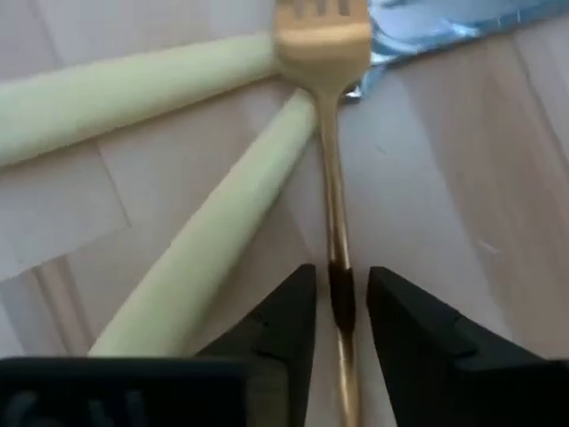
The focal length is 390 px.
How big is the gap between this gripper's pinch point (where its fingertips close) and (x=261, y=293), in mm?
26

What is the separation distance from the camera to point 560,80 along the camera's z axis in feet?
0.31

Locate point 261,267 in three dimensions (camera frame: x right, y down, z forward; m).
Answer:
(-0.006, 0.014, 0.098)

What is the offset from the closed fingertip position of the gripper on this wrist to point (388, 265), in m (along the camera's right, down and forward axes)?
(0.008, -0.006, -0.012)

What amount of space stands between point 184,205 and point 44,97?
39mm

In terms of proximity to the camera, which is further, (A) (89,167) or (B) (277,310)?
(A) (89,167)

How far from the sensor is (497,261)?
95mm

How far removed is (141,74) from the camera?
3.65 inches

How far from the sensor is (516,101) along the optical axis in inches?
3.71

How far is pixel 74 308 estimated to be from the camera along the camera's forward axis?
0.10m

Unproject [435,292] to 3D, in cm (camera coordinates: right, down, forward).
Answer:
(3.9, 2.0, 9.6)

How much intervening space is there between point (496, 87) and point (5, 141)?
0.12 metres

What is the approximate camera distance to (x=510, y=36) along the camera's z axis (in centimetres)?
9.4

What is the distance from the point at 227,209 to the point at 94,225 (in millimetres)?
35

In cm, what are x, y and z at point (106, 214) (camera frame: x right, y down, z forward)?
(-4.4, 0.0, 9.9)

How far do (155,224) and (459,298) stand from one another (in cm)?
7.9

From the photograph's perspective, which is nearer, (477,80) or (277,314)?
(277,314)

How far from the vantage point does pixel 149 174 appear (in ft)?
0.32

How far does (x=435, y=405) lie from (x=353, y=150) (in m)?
0.06

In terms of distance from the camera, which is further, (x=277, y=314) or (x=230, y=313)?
(x=230, y=313)

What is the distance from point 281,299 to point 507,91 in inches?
3.03

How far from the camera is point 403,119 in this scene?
9.6cm

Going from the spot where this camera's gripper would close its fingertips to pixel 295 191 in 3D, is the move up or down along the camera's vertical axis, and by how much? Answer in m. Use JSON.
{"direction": "up", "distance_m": 0.024}

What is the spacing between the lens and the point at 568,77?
0.09 meters

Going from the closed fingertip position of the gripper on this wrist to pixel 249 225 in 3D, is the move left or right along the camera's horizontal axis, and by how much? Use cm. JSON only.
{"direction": "left", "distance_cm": 2.6}
